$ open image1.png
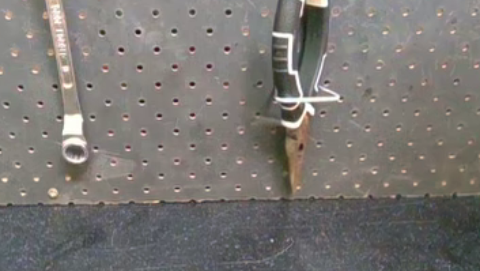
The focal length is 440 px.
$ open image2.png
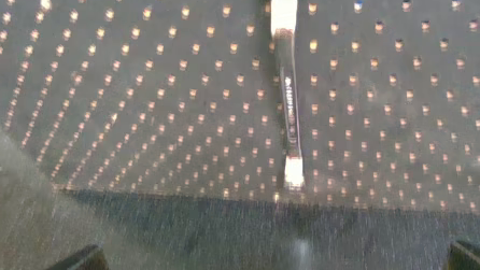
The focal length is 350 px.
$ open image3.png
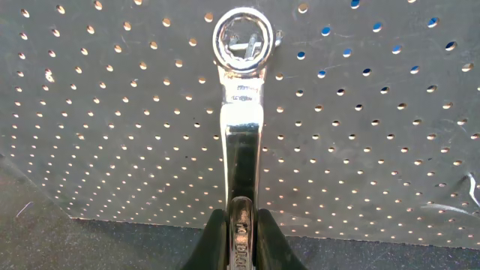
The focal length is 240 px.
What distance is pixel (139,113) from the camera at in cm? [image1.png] ~33.9 cm
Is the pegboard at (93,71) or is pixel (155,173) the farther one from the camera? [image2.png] Pixel (155,173)
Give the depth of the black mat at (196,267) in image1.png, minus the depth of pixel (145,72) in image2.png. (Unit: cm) 5.1 cm
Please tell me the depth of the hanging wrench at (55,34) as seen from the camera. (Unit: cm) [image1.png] ~29.9 cm
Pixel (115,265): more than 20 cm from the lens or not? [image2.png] Yes
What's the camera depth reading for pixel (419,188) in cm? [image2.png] ~29.5 cm
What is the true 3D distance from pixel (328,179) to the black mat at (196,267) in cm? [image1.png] ~14.3 cm
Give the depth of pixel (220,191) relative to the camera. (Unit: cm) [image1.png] ~37.7 cm
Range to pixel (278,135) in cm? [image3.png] ~18.8 cm
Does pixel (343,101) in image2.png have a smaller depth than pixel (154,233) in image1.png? Yes
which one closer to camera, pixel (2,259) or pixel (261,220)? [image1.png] Pixel (2,259)
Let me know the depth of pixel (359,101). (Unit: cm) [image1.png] ~36.3 cm
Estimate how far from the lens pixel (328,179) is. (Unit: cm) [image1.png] ~38.8 cm
